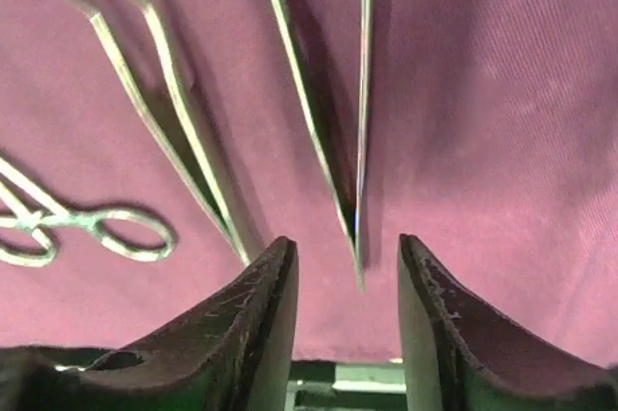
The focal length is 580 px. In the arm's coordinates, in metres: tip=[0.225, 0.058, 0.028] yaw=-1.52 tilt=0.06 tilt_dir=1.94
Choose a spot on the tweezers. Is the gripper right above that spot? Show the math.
Tweezers: at (347, 206)
Going straight down, the gripper lands at: (350, 207)
Gap right in the image ≈ -0.001 m
Gap up in the image ≈ 0.000 m
Image right, in the arm's axes = (cos(yaw), sin(yaw)) = (cos(-1.52), sin(-1.52)) = (0.051, -0.999)
Image up, in the arm's axes = (-sin(yaw), cos(yaw)) = (0.999, 0.051)
Move = gap right × image right + gap up × image up = -0.001 × (0.051, -0.999) + 0.000 × (0.999, 0.051) = (0.000, 0.001) m
New position = tip + move = (0.225, 0.058) + (0.000, 0.001) = (0.225, 0.059) m
Distance to move = √(0.000² + 0.001²) = 0.001 m
Lined up (within 0.02 m)? 0.001 < 0.02, so yes
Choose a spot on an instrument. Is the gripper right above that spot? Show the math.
Instrument: at (32, 220)
Going straight down, the gripper lands at: (350, 207)
Gap right in the image ≈ -0.097 m
Gap up in the image ≈ -0.018 m
Image right, in the arm's axes = (cos(yaw), sin(yaw)) = (cos(-1.52), sin(-1.52)) = (0.051, -0.999)
Image up, in the arm's axes = (-sin(yaw), cos(yaw)) = (0.999, 0.051)
Move = gap right × image right + gap up × image up = -0.097 × (0.051, -0.999) + (-0.018) × (0.999, 0.051) = (-0.023, 0.096) m
New position = tip + move = (0.225, 0.058) + (-0.023, 0.096) = (0.202, 0.154) m
Distance to move = √((-0.023)² + 0.096²) = 0.099 m
Lined up (within 0.02 m)? 0.099 ≥ 0.02, so no
